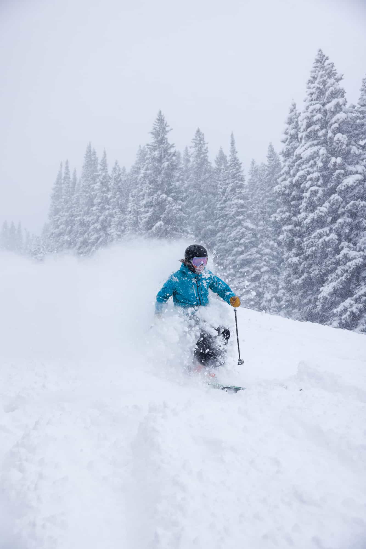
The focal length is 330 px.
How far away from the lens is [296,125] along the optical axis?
66.7 feet

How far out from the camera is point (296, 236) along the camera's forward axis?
18.6m

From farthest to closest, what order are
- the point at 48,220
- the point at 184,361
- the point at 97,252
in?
the point at 48,220
the point at 97,252
the point at 184,361

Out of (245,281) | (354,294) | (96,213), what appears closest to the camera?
(354,294)

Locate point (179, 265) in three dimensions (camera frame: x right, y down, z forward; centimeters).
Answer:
(-12, -29, 1045)

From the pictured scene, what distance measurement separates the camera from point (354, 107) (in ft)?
57.4

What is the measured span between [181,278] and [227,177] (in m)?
24.5

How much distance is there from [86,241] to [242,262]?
22612mm

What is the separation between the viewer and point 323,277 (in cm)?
1714

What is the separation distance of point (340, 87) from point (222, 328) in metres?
16.8

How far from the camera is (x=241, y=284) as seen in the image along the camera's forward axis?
2359cm

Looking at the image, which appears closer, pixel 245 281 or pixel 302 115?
pixel 302 115

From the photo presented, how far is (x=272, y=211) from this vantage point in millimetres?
28578

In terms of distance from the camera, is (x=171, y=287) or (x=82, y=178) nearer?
(x=171, y=287)

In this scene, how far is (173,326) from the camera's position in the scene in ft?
18.7

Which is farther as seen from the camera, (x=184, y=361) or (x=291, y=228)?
(x=291, y=228)

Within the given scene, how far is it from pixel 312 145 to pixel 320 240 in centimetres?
514

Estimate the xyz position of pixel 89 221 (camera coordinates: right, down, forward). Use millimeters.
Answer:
(-11369, -6446, 39750)

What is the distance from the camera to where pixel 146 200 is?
25.4 meters

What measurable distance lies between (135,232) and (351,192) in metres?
19.7

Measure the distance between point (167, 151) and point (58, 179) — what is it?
1464 inches

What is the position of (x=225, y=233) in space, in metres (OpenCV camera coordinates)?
(3.46, -3.37, 26.55)

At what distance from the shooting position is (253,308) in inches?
925
